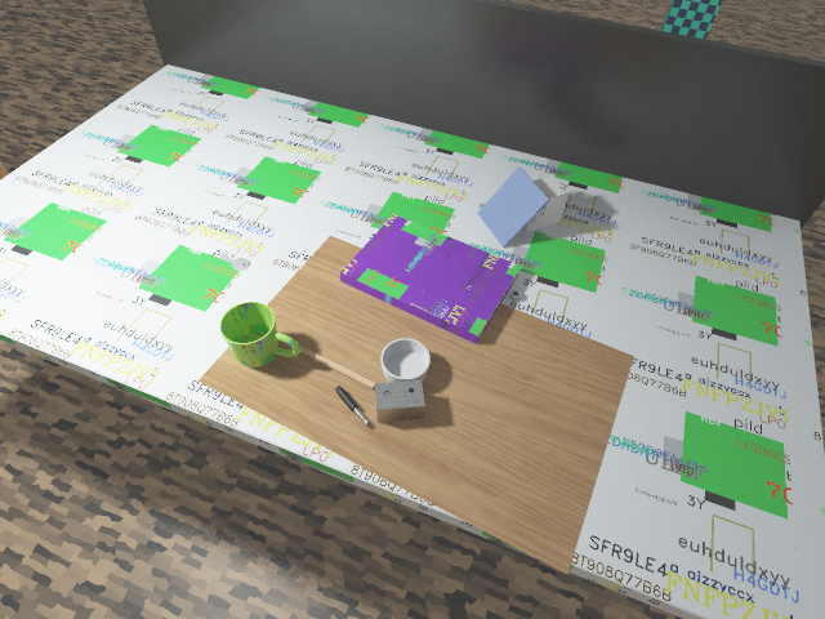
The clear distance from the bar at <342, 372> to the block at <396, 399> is 0.010 meters.
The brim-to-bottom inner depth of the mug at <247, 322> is 0.059 meters.
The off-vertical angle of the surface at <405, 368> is 90°.
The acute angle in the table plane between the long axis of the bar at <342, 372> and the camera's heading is 63°.
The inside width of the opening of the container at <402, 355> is 0.062 meters.
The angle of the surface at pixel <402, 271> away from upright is 90°.
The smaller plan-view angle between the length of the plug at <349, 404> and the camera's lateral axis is 51°.
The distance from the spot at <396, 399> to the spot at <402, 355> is 0.092 meters.
